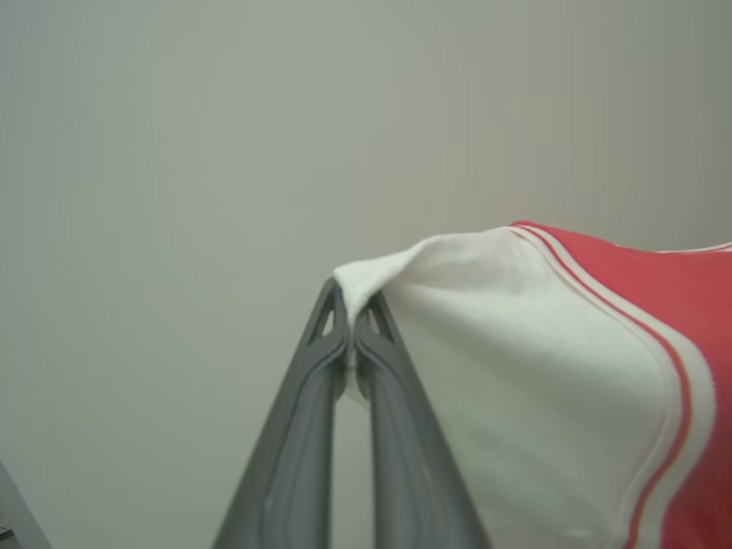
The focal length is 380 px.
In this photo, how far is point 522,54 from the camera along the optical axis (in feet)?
1.041

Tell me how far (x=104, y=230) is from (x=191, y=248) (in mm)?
79

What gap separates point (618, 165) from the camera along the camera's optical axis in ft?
1.109

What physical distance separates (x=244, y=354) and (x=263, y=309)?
0.045 meters

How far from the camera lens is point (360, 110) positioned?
0.311 metres

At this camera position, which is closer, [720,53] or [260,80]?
[260,80]

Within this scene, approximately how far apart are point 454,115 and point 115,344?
363 millimetres

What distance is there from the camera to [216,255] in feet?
1.039

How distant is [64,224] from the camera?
314mm

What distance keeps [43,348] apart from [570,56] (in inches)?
21.36

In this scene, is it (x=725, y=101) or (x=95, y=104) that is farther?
(x=725, y=101)

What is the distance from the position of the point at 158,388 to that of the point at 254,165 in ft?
0.723

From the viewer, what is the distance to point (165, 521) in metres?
0.341

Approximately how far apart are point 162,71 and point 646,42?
1.392 feet

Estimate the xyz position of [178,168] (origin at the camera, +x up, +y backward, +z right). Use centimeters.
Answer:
(9.2, -30.4, -16.2)

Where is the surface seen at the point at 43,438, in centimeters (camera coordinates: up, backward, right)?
(-15.7, -32.2, -30.5)

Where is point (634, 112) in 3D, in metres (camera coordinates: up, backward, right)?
(0.142, -0.333, 0.234)

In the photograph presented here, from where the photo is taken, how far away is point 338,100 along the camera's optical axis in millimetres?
308

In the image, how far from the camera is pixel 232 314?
32.5 centimetres

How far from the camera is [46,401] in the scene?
31.8 centimetres
